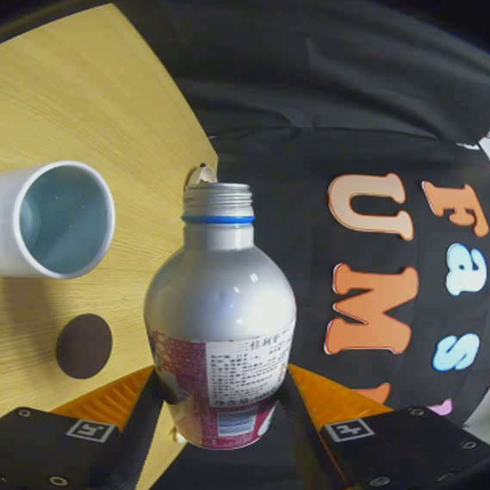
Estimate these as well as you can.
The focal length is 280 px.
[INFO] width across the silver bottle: 61 mm
